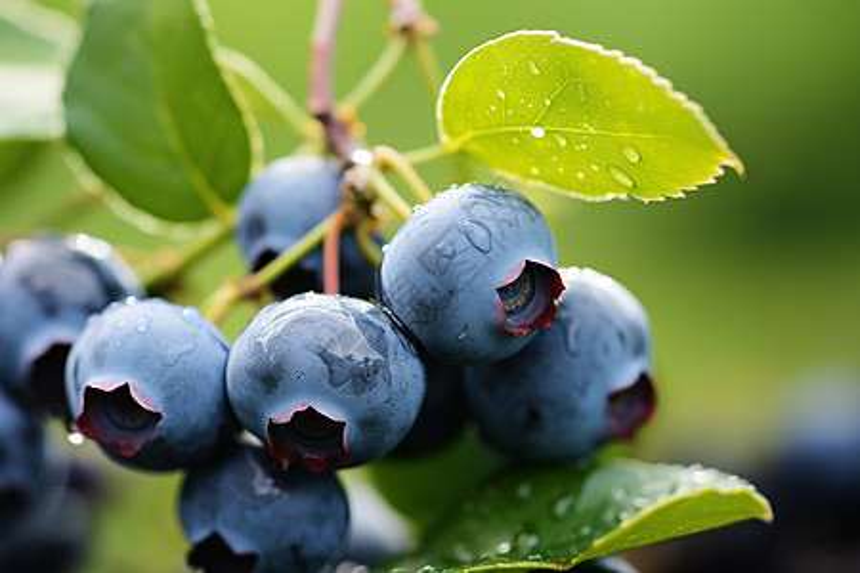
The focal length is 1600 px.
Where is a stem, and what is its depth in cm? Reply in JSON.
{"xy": [262, 275], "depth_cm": 13.3}
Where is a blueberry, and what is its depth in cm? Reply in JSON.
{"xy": [325, 381], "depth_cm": 11.6}
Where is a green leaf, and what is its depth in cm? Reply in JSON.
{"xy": [578, 119], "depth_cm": 11.7}
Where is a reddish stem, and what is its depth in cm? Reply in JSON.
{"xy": [333, 253], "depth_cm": 12.8}
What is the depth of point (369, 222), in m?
0.13
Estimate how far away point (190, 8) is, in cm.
14.0
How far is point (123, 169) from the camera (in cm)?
14.9
